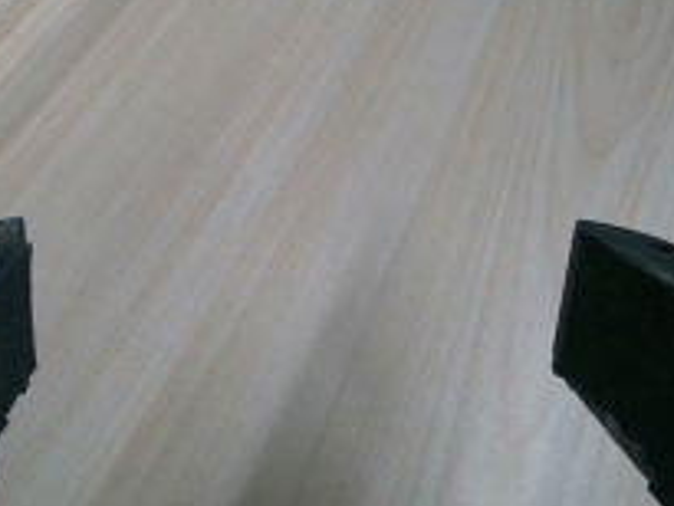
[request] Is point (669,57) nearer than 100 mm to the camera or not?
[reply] No
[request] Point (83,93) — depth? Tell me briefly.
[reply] 167 mm.
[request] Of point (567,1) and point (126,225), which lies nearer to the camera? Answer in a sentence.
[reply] Point (126,225) is closer to the camera.
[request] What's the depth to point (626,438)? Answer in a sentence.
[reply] It's 92 mm away.
